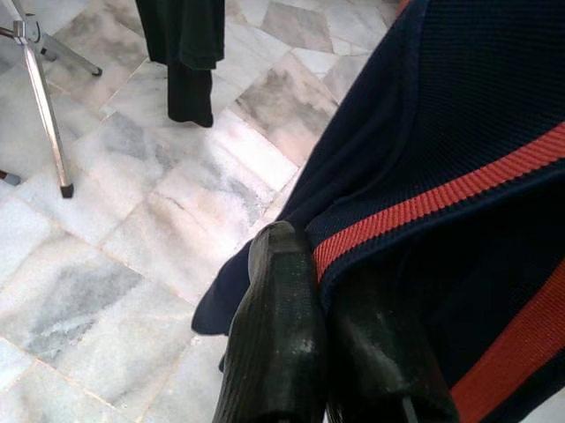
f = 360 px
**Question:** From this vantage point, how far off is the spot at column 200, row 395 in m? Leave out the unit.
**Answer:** 0.741

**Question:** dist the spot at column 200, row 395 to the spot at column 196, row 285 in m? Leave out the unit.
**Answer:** 0.234

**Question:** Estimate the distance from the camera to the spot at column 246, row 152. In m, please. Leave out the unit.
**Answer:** 1.028

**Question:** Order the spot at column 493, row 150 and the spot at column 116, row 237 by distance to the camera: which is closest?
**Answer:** spot at column 493, row 150

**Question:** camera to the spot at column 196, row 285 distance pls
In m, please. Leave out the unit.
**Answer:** 0.834

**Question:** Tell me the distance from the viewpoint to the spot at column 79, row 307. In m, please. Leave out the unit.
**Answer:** 0.772

